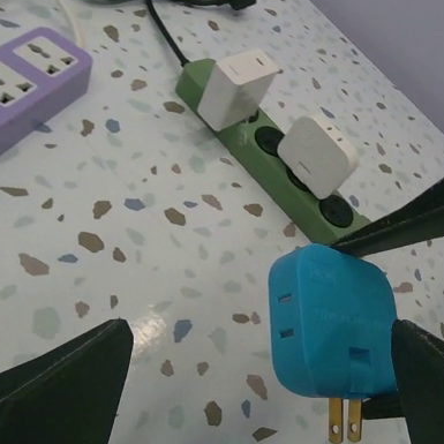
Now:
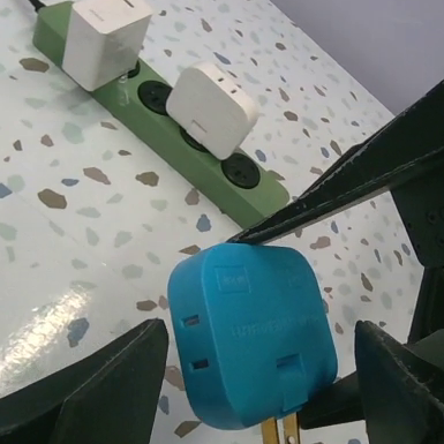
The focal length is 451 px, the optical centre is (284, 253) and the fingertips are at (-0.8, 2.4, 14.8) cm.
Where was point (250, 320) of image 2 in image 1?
[332, 309]
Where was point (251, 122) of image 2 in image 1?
[352, 168]
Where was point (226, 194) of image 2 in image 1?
[321, 230]
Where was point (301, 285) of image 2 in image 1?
[379, 296]
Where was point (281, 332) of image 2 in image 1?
[357, 327]
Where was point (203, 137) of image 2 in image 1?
[306, 178]
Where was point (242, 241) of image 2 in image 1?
[334, 247]
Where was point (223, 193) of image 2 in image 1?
[318, 229]
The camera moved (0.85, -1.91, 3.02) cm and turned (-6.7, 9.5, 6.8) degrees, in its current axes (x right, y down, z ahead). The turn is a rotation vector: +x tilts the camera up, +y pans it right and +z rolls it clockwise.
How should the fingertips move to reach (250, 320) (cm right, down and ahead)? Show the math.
In image 1: (332, 309)
Lens distortion: small
Without the rotation = (332, 309) rotated by (6.7, -9.5, -6.8) degrees = (260, 254)
Parallax in y = 254 - 320 = -66 px
Pixels from centre = 254 - 253 = 1 px
Depth = (focal length × move down - pixels from centre × move ahead) / parallax = (451 × (-1.91) - 1 × 3.02) / (-66) = (-861.41 - 3.02) / (-66) = -864.43 / (-66) = 13.1 cm
Right of the camera = (x - centre x) × depth / focal length = (250 - 284) × 13.1 / 451 = -1.0 cm
Down from the camera = (y - centre y) × depth / focal length = (320 - 253) × 13.1 / 451 = 1.9 cm
Offset = (right, down, depth) - fingertips = (-1.0, 1.9, 13.1) - (-0.8, 2.4, 14.8) = (-0.2, -0.5, -1.7) cm
Would the fingertips close on that exact spot? maybe
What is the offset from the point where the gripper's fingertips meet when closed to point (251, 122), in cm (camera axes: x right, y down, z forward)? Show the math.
In image 1: (352, 168)
Lens distortion: small
Without the rotation = (352, 168) rotated by (6.7, -9.5, -6.8) degrees = (264, 110)
Parallax in x = 264 - 251 = 13 px
Pixels from centre = 264 - 284 = -20 px
Depth = (focal length × move right - pixels from centre × move ahead) / parallax = (451 × 0.85 - (-20) × 3.02) / 13 = (383.35 - (-60.4)) / 13 = 443.75 / 13 = 34.1 cm
Right of the camera = (x - centre x) × depth / focal length = (251 - 284) × 34.1 / 451 = -2.5 cm
Down from the camera = (y - centre y) × depth / focal length = (122 - 253) × 34.1 / 451 = -9.9 cm
Offset = (right, down, depth) - fingertips = (-2.5, -9.9, 34.1) - (-0.8, 2.4, 14.8) = (-1.7, -12.3, 19.3) cm
Would the fingertips close on that exact spot? no
